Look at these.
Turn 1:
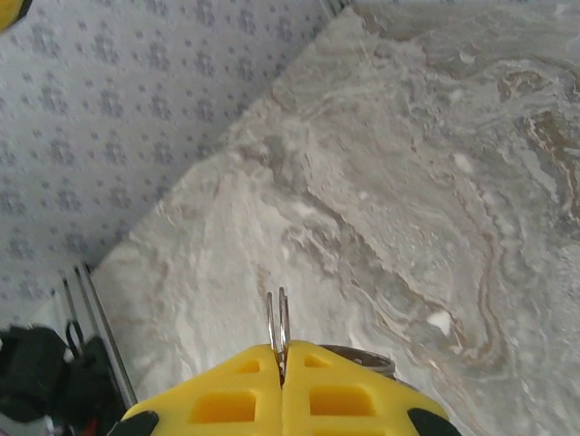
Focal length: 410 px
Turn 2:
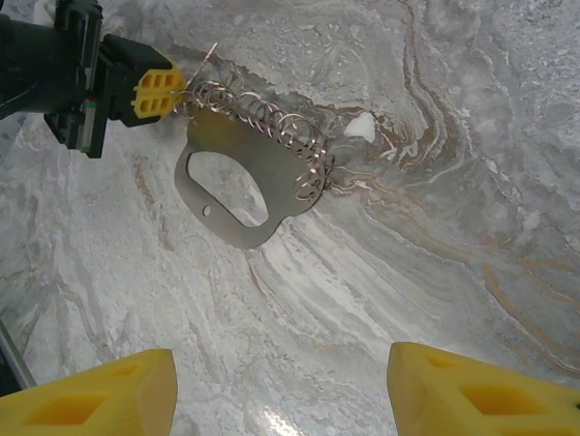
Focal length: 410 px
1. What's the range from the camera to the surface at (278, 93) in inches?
approximately 11.4 inches
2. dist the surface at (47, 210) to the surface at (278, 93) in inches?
approximately 12.0 inches
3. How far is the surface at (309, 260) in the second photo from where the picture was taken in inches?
approximately 9.2 inches
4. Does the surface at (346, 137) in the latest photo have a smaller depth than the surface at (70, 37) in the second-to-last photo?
yes
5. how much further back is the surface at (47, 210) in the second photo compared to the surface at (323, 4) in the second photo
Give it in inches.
approximately 5.5 inches
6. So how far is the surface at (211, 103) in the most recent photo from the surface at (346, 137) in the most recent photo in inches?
approximately 5.4 inches
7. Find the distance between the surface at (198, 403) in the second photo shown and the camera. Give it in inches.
approximately 9.7 inches
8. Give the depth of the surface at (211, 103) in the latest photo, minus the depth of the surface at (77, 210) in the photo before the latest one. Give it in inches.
-15.1 inches
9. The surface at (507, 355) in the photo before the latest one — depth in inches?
approximately 12.5 inches
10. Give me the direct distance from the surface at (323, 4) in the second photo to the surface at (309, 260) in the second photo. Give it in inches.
approximately 7.5 inches
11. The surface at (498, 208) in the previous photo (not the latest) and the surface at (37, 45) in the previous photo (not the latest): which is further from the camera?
the surface at (37, 45) in the previous photo (not the latest)
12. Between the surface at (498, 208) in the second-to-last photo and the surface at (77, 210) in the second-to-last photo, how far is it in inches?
approximately 26.2 inches
